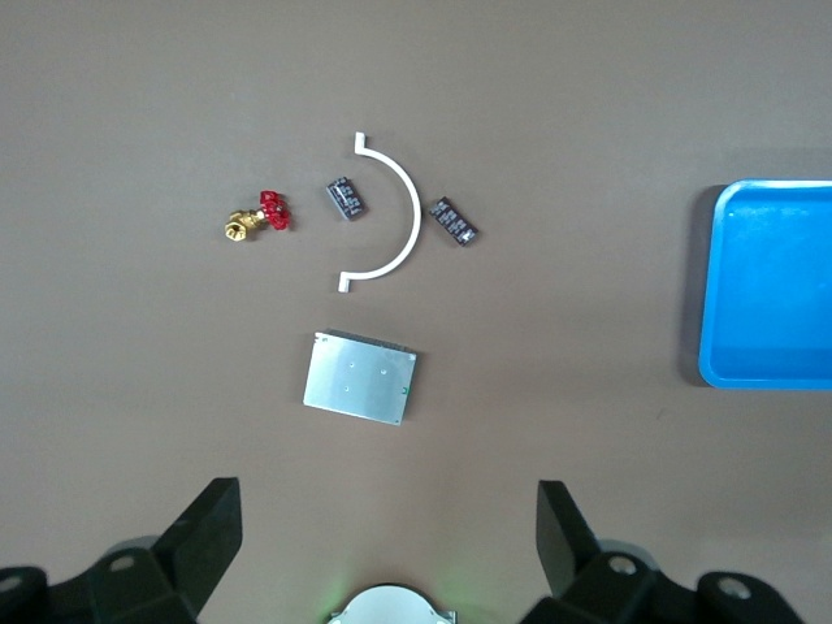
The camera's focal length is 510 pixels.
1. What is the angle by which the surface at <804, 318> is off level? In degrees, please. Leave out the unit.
0
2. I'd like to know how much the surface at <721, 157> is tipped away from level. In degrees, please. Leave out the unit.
0
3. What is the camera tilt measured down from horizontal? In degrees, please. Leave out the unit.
81
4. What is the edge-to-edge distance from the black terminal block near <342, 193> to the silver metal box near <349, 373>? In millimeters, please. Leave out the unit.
140
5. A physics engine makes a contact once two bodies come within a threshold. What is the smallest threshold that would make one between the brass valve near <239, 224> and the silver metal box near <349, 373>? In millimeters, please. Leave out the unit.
148
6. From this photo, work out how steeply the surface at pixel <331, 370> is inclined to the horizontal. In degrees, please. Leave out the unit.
0
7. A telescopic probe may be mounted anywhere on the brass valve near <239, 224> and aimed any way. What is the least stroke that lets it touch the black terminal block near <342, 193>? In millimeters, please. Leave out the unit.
85
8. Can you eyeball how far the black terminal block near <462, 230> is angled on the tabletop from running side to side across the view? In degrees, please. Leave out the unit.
44
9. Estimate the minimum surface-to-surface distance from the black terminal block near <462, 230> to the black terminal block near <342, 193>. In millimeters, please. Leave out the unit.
81
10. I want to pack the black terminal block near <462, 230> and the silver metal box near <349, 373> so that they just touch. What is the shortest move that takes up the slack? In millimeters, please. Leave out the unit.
146
